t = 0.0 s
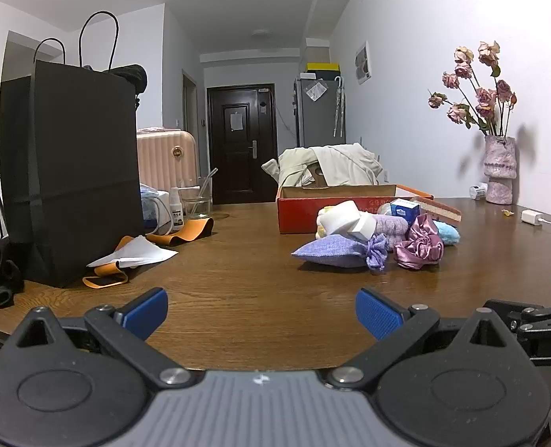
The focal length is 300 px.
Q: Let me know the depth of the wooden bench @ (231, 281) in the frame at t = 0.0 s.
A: 0.375 metres
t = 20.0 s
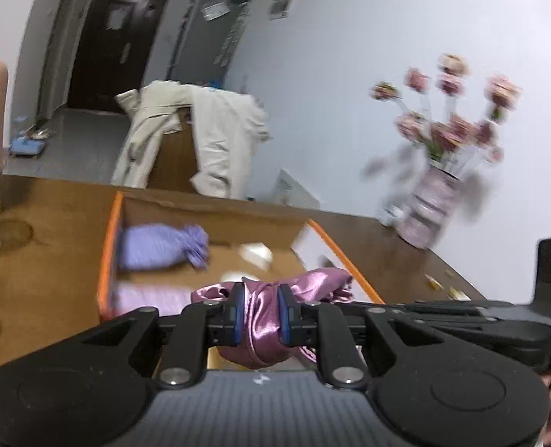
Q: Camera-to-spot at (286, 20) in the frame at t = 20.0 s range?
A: 1.767 metres
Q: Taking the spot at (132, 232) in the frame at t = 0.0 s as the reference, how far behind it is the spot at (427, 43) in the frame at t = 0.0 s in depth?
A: 0.729 metres
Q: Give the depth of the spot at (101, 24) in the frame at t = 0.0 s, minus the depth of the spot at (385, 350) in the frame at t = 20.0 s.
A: 2.326 metres
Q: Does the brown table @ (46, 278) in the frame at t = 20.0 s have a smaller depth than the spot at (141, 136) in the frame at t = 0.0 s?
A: yep
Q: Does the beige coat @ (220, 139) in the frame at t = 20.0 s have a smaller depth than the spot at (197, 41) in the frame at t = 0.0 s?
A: yep
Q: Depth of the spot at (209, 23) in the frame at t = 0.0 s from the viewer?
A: 3.129 metres
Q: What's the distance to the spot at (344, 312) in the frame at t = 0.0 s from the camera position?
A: 0.289 metres
